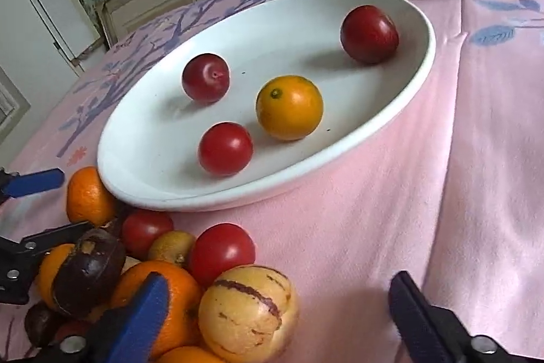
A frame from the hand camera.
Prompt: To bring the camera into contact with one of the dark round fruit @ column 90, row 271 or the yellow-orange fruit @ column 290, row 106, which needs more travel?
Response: The yellow-orange fruit

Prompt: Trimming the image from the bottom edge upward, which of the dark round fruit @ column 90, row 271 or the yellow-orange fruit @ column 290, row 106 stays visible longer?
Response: The yellow-orange fruit

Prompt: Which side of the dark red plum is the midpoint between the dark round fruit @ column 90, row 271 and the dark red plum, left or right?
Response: Left

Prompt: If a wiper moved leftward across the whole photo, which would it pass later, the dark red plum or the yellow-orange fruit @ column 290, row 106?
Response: The dark red plum

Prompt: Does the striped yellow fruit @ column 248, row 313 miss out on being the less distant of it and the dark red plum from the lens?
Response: No

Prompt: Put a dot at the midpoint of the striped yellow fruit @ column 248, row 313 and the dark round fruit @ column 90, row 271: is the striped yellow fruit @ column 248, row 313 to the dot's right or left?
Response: Right

